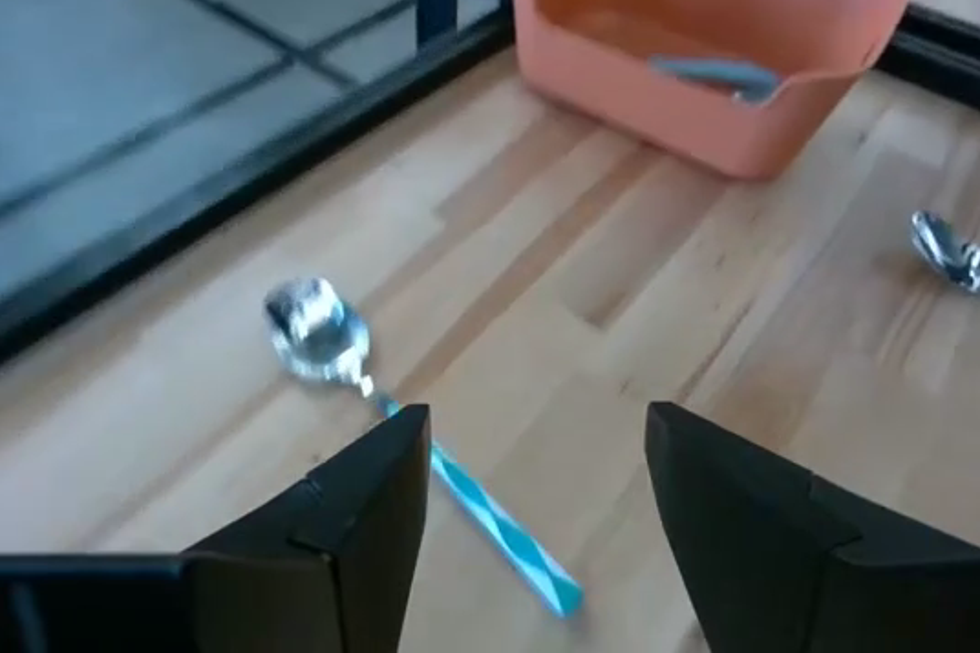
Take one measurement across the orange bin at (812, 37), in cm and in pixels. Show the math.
Real span ≈ 17.3 cm
Edges: (534, 86), (849, 86)
Span in the image = 849 - 534 = 315 px
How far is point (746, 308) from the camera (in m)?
0.289
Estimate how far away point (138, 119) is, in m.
1.684
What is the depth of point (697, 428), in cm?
9.2
